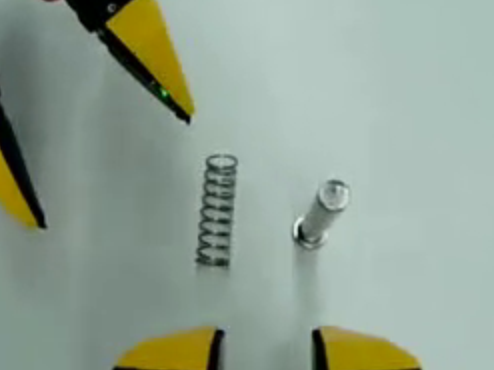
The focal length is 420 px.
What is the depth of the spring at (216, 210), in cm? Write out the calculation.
Actual span ≈ 5.5 cm
Opposite edges: (212, 264), (221, 154)
Span in pixels = √((221 - 212)² + (264 - 154)²) = 110 px
Depth = focal length · actual span / span in pixels = 420 · 5.5 / 110 = 21.0 cm
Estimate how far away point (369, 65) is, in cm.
24.5
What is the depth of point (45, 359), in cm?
15.8
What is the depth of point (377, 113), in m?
0.231
